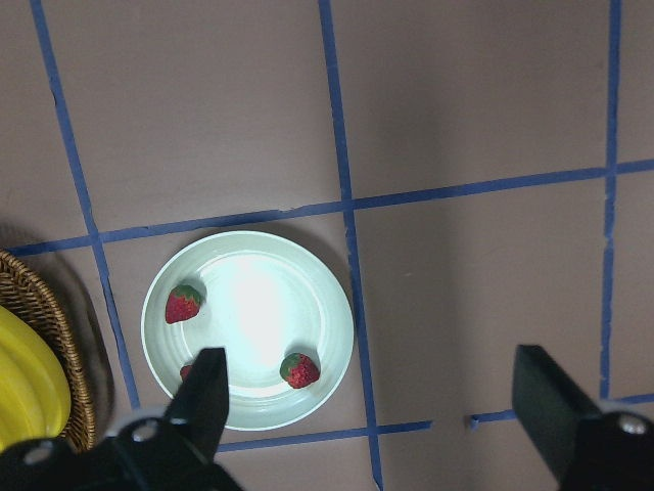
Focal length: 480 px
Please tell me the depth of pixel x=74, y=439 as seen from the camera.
The depth is 47.0 cm.
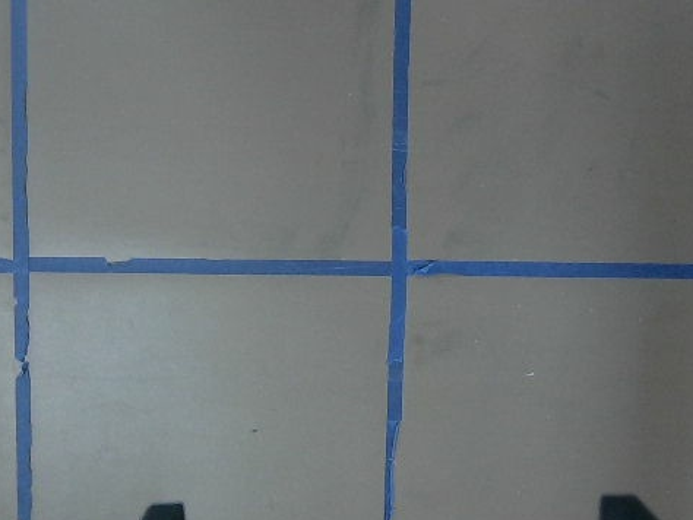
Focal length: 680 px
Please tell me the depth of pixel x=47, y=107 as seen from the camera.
The depth is 42.6 cm.
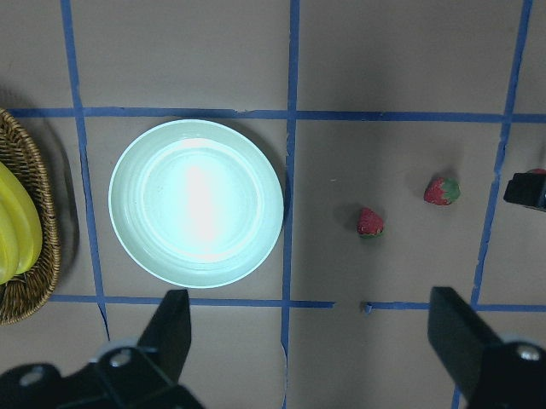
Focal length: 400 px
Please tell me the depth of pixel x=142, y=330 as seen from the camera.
The depth is 52.4 cm.
